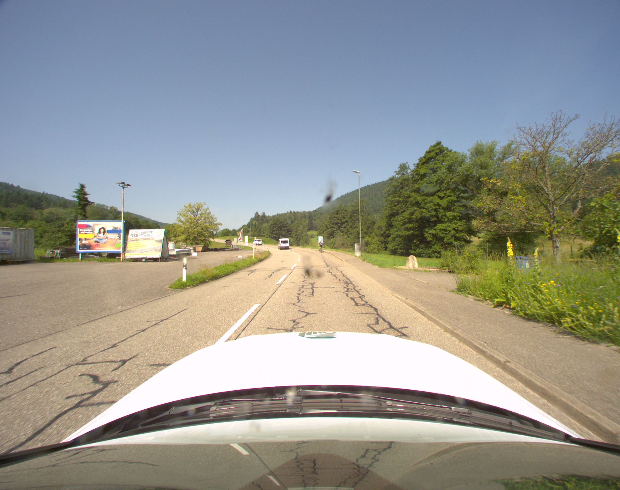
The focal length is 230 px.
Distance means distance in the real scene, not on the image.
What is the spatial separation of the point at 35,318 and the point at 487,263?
11.3 m

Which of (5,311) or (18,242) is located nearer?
(5,311)

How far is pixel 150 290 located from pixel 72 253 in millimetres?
22840

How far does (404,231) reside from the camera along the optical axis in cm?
4228

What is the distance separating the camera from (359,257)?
1927 cm

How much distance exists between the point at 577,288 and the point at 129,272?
17256mm

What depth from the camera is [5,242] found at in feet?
57.2

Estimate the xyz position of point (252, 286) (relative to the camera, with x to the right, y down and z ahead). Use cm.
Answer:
(-237, 162, 896)

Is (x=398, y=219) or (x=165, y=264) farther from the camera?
(x=398, y=219)

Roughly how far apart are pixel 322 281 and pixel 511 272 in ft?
19.1

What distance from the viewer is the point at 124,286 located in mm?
9099

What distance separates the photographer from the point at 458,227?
38.7 metres

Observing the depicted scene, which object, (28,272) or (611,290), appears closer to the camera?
(611,290)

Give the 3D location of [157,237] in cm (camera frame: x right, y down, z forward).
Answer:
(-1394, -55, 2061)

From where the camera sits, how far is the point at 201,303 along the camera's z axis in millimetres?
6397

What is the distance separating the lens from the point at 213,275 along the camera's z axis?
38.9 ft

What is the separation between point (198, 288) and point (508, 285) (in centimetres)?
969

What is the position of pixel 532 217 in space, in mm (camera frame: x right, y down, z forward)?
(12074, -1421, 12849)

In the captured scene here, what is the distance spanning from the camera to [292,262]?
1900cm

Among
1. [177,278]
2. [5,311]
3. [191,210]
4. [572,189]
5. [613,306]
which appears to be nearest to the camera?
[613,306]

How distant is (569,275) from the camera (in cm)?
414

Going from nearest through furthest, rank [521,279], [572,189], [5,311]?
[521,279] < [5,311] < [572,189]

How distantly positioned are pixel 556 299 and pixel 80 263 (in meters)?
28.2
